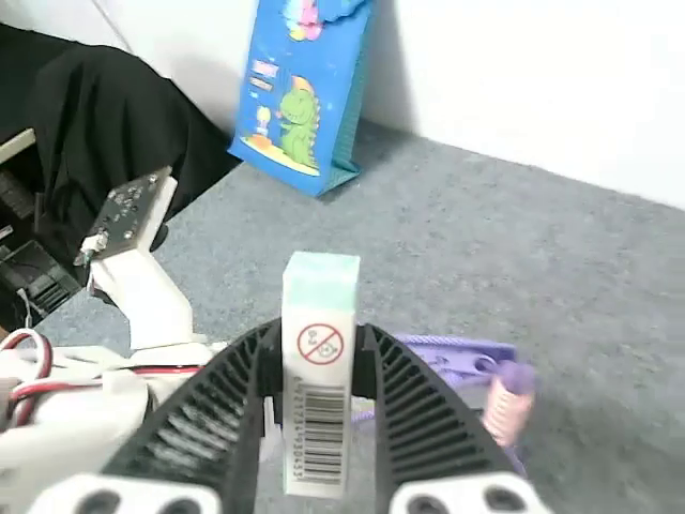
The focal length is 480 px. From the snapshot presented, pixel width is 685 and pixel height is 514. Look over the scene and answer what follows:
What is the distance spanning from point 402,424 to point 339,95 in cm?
52.3

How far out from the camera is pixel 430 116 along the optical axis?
1.949 ft

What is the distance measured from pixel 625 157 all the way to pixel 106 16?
3.409 ft

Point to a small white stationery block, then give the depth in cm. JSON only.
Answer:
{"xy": [318, 375], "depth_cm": 12.2}

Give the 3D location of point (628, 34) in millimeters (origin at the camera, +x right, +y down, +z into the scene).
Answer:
(223, -180, 390)

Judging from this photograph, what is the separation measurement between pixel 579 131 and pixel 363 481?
1.241 feet

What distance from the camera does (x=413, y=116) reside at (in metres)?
0.615

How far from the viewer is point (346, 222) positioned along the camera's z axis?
1.961 ft

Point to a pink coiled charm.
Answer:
(503,411)

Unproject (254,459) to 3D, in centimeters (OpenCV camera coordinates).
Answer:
(-1.9, 4.0, 9.5)

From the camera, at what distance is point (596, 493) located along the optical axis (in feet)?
1.074

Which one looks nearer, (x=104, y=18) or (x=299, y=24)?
(x=299, y=24)

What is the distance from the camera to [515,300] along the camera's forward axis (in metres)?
0.451

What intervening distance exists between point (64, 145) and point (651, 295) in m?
0.956

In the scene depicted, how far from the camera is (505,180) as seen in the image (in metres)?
0.569

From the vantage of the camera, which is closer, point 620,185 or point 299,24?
point 620,185

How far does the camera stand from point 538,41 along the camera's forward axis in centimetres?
44.4

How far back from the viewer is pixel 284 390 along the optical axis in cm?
12.4

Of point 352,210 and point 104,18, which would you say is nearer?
point 352,210

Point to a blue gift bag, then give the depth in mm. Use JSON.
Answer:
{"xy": [305, 97], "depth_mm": 619}
